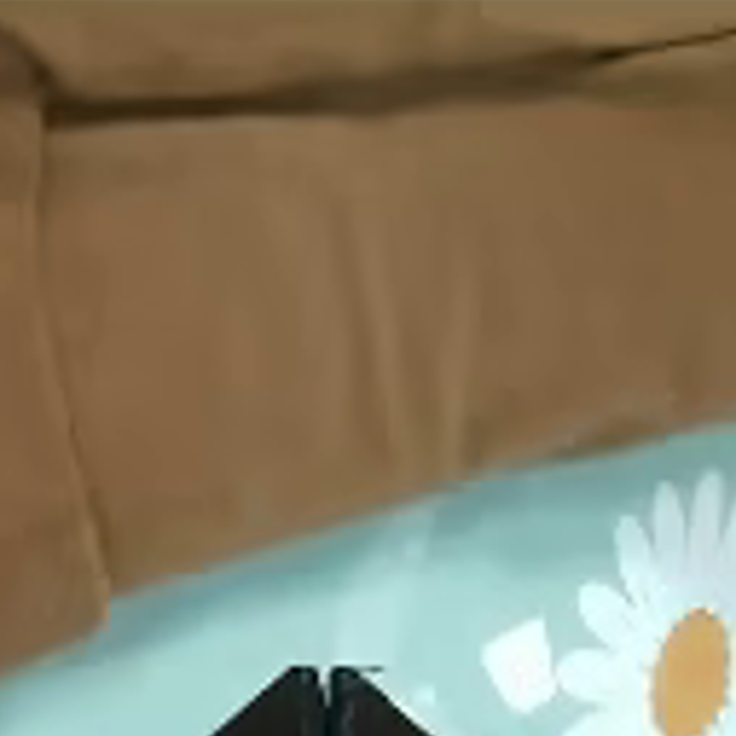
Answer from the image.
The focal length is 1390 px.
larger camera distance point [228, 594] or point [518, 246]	Point [518, 246].
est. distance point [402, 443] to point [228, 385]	49 mm.
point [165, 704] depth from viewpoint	272 mm.
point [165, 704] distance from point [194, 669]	9 mm.
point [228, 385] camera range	279 mm.
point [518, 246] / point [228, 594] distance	109 mm.
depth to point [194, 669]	277 mm.
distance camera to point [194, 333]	274 mm.
